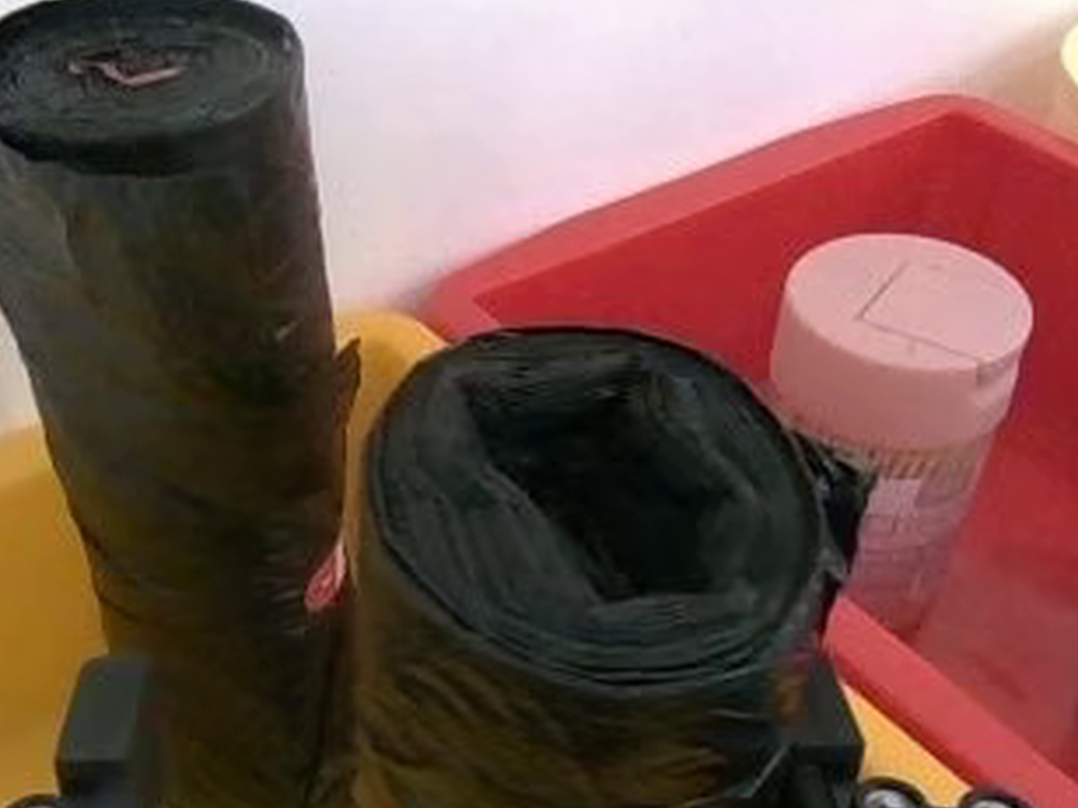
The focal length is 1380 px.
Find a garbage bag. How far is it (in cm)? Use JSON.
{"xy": [131, 120], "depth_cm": 17.4}
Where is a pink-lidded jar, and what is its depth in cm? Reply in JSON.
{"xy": [901, 337], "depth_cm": 28.0}
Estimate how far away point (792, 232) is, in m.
0.36
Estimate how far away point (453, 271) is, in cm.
31.5
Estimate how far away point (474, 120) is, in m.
0.30
